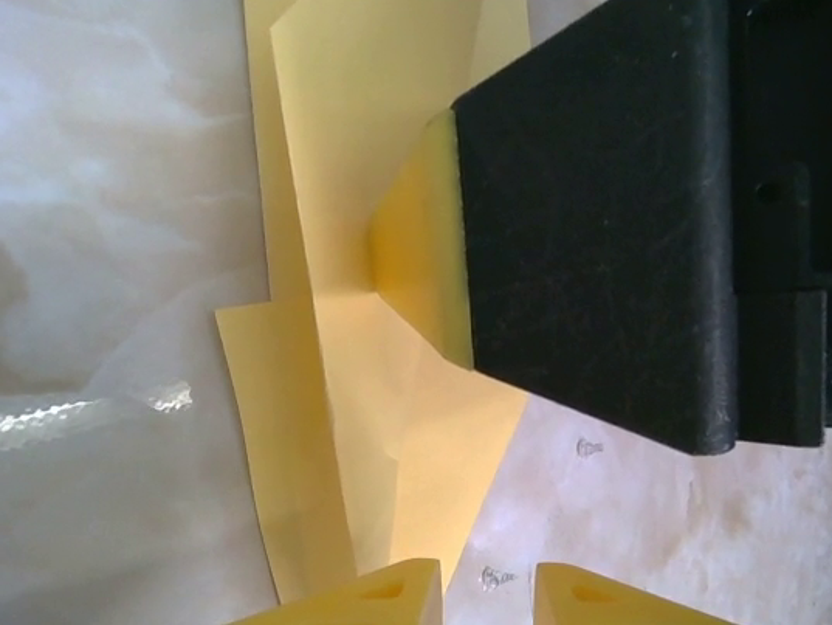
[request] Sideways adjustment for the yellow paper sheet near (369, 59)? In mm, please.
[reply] 28 mm left
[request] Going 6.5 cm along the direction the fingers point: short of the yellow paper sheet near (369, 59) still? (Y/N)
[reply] Y
